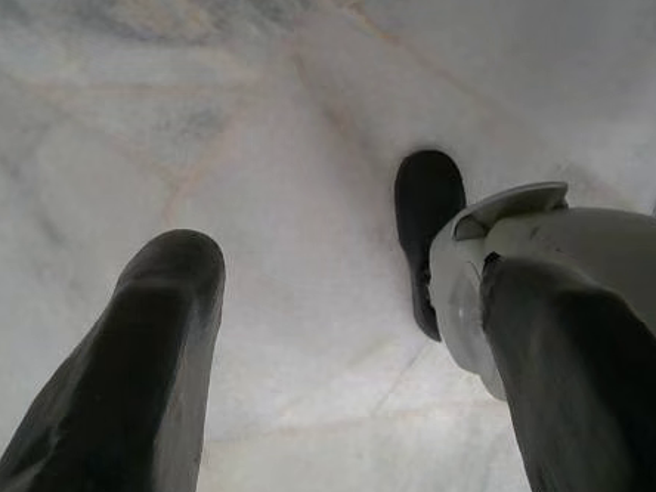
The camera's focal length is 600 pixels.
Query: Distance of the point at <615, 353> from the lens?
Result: Looks like 7.1 cm.
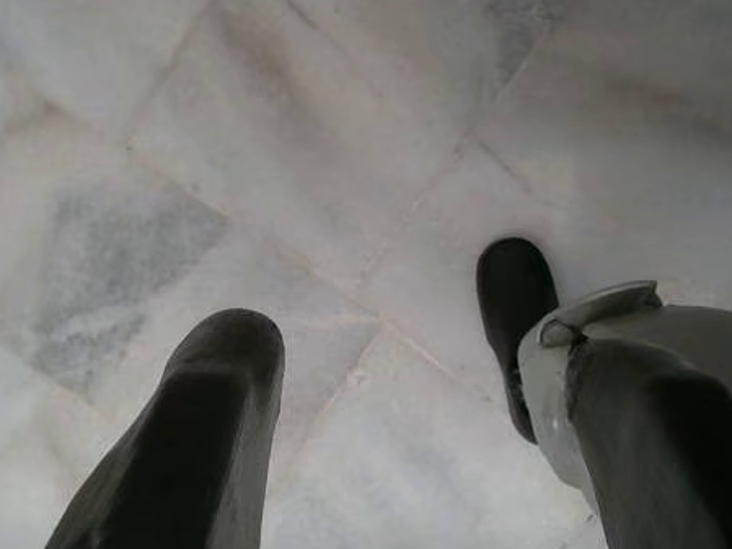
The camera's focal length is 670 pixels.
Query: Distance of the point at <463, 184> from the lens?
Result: Looks like 62.5 cm.
